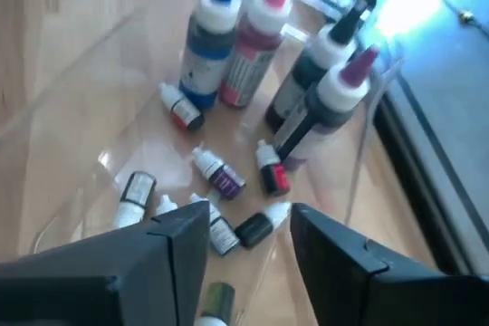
> Using the white cap @ [215, 14] as the anchor, say whether the dropper bottle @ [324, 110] is right or left of it in the image.
Right
> In the image, should the dropper bottle move up or down to reach the white cap @ [215, 14]?
Up
